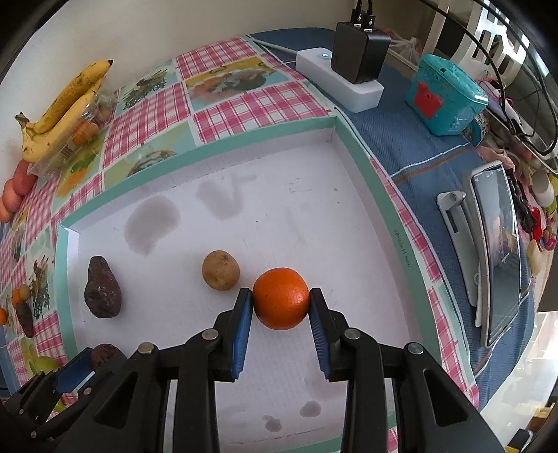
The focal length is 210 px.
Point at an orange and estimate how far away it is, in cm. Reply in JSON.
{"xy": [280, 298], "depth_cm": 10.6}
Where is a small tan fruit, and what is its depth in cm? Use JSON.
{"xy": [220, 270], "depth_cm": 12.6}
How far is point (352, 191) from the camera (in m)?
0.16
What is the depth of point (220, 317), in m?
0.09
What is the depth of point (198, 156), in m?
0.15
